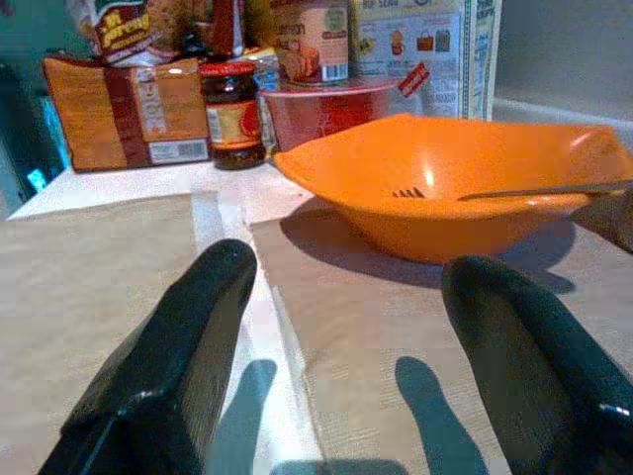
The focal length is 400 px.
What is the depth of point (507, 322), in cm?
7.6
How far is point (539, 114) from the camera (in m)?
0.465
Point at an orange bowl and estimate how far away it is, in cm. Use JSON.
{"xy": [455, 183], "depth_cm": 30.3}
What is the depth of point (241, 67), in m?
0.406
